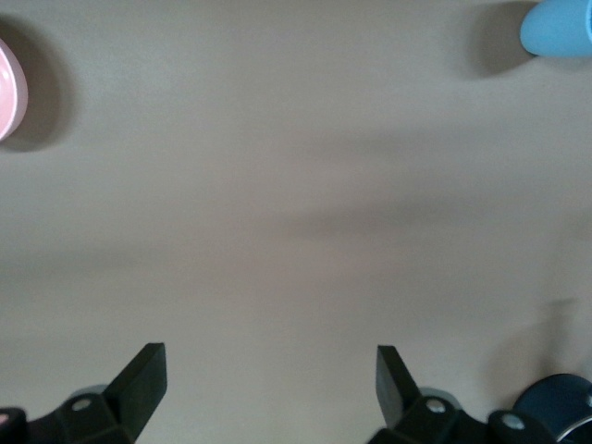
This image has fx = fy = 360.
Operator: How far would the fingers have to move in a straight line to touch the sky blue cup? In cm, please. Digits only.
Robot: 42.9
